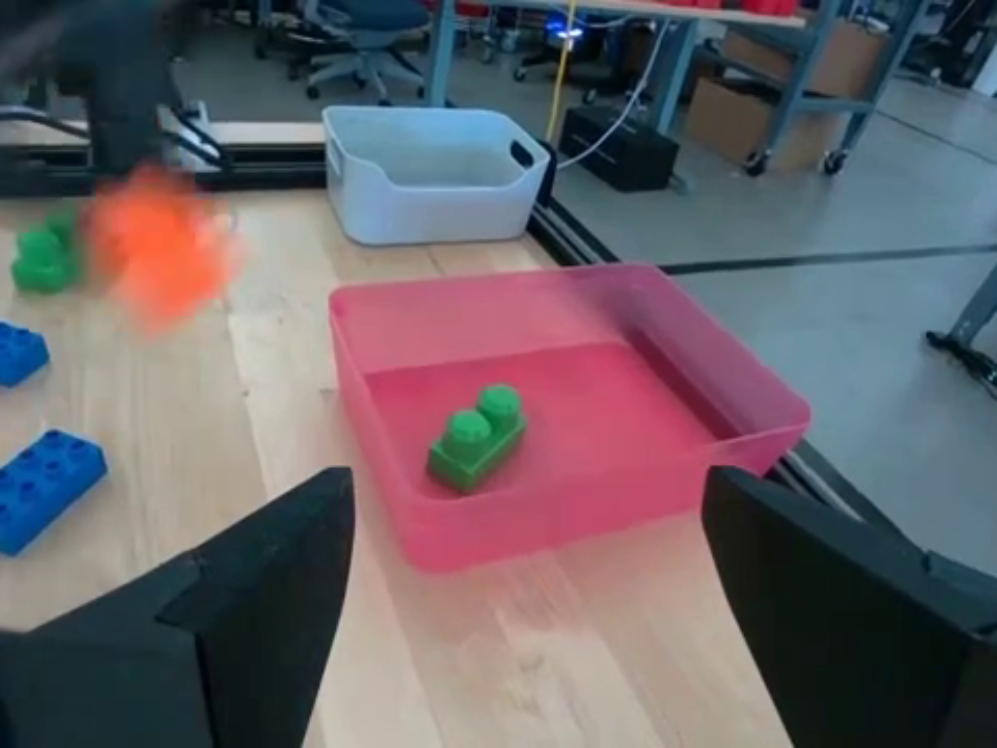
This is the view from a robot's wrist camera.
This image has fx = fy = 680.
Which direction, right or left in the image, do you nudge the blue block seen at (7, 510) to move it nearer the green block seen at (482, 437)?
right
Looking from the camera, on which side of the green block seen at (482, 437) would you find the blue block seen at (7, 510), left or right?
left
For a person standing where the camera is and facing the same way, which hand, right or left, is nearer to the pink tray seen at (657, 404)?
right
